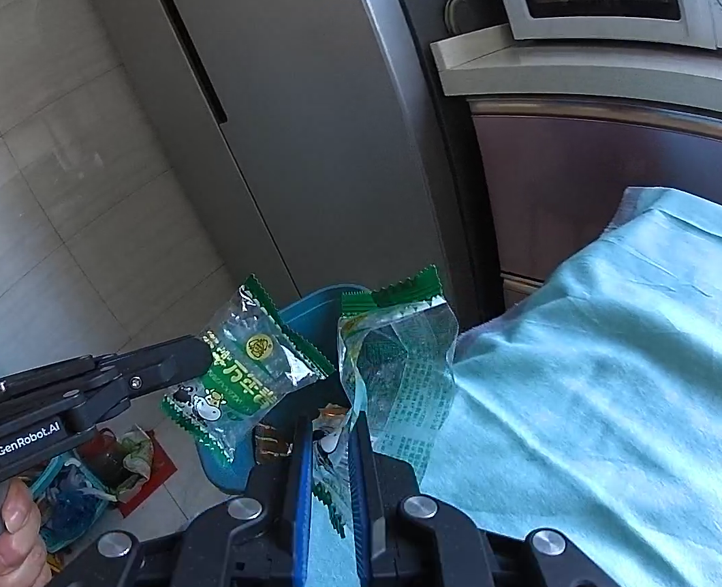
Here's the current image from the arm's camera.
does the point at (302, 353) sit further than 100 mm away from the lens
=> Yes.
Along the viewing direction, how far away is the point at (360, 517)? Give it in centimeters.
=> Around 8 cm.
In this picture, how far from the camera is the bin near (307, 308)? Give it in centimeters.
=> Around 42 cm.
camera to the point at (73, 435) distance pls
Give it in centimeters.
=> Around 12 cm.
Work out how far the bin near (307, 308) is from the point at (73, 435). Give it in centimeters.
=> Around 31 cm.
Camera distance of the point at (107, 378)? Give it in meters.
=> Around 0.14 m.
